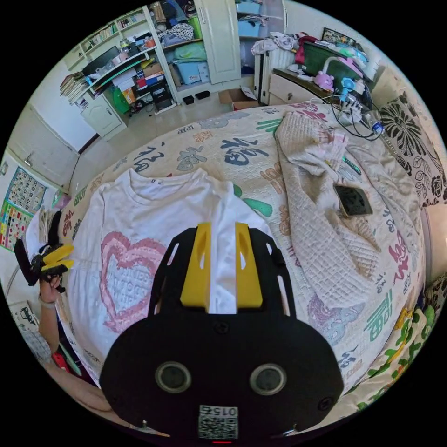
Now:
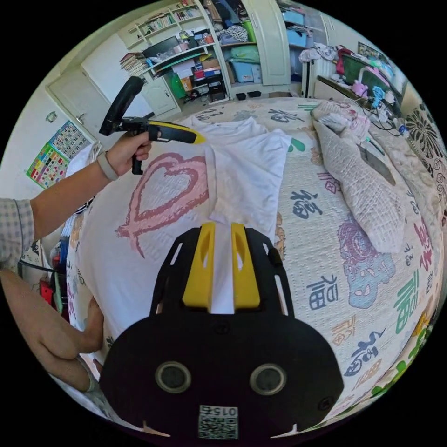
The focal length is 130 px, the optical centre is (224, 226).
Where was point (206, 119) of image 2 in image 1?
[145, 169]
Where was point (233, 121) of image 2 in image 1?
[177, 173]
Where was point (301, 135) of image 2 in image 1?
[267, 190]
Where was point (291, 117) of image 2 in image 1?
[250, 151]
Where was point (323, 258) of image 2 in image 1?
hidden
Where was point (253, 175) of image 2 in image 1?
[216, 272]
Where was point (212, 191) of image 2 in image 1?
hidden
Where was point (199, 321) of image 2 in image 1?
on the gripper
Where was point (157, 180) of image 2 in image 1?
[117, 278]
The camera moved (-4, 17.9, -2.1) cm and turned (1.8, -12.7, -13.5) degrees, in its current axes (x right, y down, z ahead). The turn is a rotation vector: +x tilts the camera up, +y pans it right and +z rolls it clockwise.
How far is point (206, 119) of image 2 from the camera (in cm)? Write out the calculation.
Match in image 1: (145, 169)
Lens distortion: too large to triangulate
Depth ≈ 34.9 cm
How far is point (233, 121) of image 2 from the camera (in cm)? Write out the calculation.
Match in image 1: (177, 173)
Lens distortion: too large to triangulate
Depth ≈ 31.2 cm
